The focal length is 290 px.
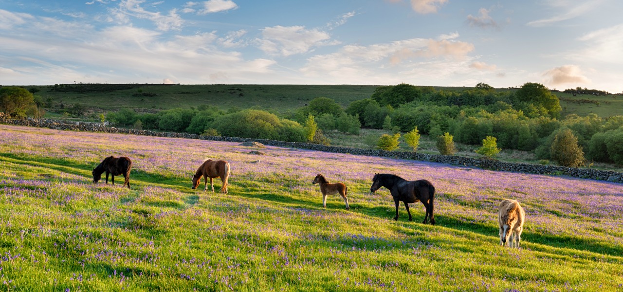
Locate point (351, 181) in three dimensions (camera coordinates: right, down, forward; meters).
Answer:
(2.98, 2.69, 22.16)

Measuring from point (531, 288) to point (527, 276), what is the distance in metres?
0.81

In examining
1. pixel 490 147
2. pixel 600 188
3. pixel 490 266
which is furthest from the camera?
pixel 490 147

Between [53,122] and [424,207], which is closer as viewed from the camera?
[424,207]

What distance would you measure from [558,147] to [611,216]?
1750 inches

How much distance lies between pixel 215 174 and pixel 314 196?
569cm

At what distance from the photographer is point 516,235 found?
959 cm

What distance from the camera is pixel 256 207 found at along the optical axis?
39.4 feet

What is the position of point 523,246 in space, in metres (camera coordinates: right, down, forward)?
(7.25, 3.45, 10.05)

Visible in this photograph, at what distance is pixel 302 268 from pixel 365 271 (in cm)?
134

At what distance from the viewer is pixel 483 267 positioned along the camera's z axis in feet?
22.8

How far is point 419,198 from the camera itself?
12.5m

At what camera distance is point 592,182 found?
106 ft

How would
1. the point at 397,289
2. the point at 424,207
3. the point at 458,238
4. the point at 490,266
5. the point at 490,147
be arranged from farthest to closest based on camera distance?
the point at 490,147 → the point at 424,207 → the point at 458,238 → the point at 490,266 → the point at 397,289

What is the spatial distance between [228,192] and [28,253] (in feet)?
37.1

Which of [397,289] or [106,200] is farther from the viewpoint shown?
[106,200]

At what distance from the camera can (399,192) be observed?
1311 cm

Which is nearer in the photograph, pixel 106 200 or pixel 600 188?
pixel 106 200

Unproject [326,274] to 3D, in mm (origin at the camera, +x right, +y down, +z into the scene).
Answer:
(304, 2543, 5844)

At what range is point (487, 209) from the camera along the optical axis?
664 inches

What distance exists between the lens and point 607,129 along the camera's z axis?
6706cm

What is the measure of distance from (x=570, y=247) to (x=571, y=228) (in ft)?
7.63

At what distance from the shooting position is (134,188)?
567 inches
